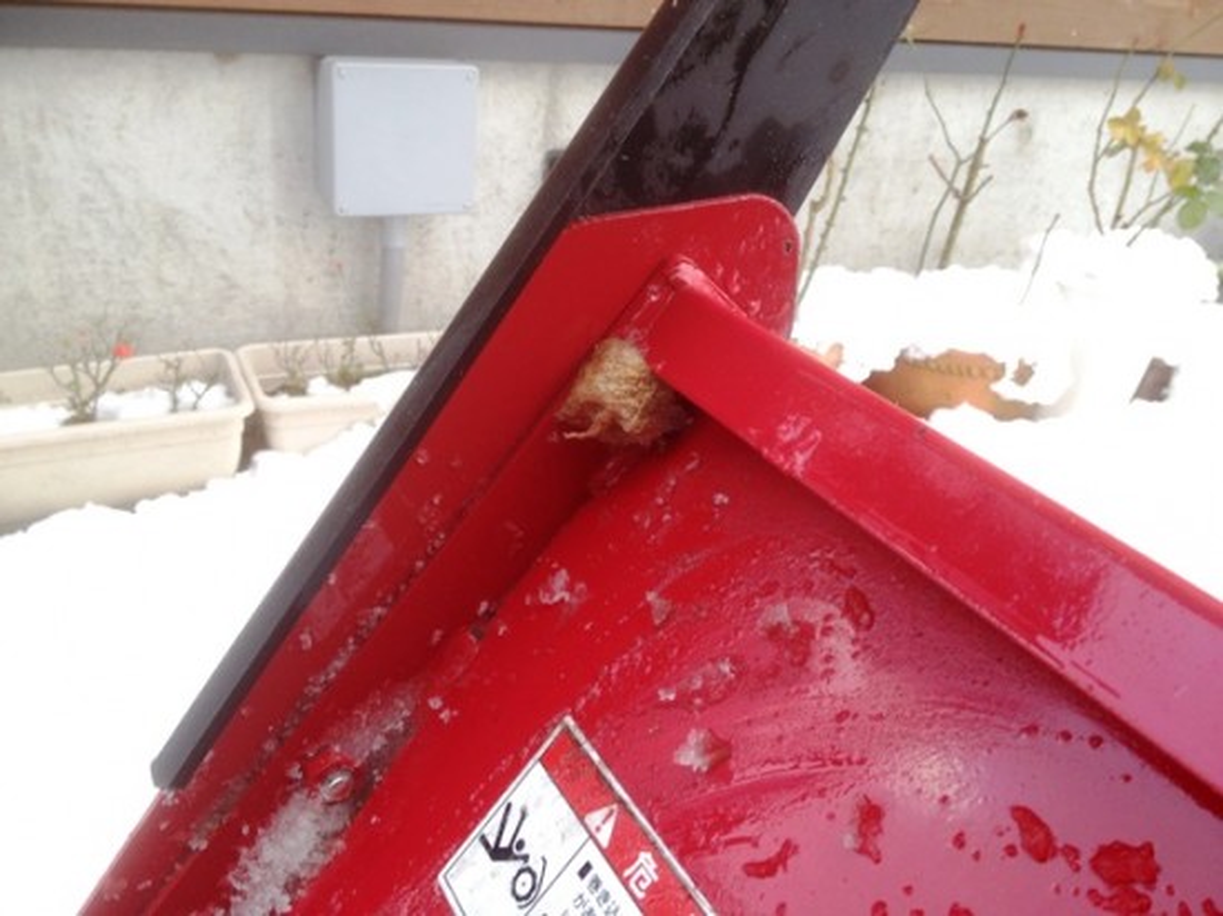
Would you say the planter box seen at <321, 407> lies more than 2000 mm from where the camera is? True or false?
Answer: true
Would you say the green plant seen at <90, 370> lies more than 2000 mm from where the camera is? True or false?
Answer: true
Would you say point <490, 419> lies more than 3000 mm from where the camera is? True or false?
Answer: false
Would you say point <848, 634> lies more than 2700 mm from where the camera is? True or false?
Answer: false
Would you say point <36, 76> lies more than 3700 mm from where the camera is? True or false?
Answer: false
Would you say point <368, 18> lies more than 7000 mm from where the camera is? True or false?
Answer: false
